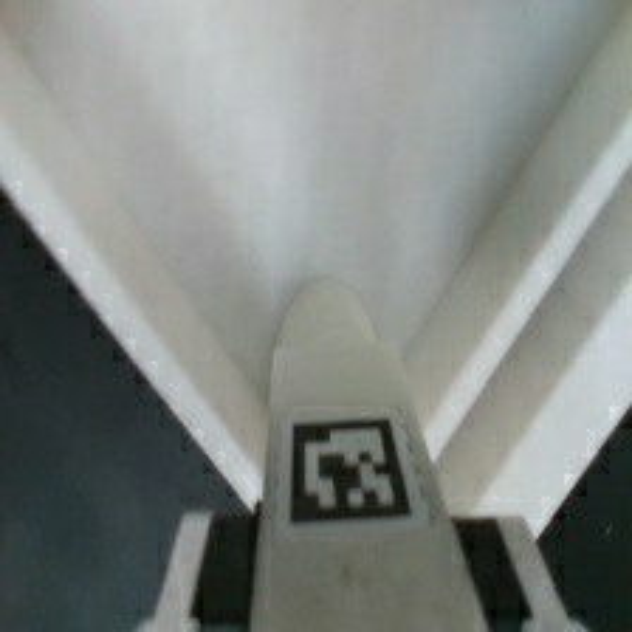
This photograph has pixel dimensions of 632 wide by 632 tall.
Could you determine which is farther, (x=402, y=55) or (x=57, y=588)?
(x=57, y=588)

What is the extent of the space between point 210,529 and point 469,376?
0.08m

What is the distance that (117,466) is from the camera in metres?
0.15

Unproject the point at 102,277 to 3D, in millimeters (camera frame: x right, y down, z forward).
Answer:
(-51, -4, 106)

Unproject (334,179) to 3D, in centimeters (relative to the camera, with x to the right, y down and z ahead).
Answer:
(0.4, -2.3, 13.5)

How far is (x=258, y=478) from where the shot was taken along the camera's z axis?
12.1 centimetres

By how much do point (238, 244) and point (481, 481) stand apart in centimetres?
8.5

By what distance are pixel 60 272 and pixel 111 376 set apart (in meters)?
0.02

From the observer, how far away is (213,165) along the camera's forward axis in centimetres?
13.0

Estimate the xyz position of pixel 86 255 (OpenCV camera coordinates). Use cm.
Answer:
(-5.5, -0.7, 10.4)

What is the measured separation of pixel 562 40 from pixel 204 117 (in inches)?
4.22

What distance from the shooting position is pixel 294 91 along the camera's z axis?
0.422 feet

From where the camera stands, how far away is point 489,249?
0.14 metres

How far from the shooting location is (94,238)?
10.7 centimetres

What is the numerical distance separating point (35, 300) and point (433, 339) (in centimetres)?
12.2

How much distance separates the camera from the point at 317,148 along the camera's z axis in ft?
0.44

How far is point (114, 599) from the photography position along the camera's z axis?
0.16m

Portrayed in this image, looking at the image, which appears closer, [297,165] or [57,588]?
[297,165]

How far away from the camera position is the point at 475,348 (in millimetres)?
128

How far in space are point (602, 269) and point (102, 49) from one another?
0.484 feet
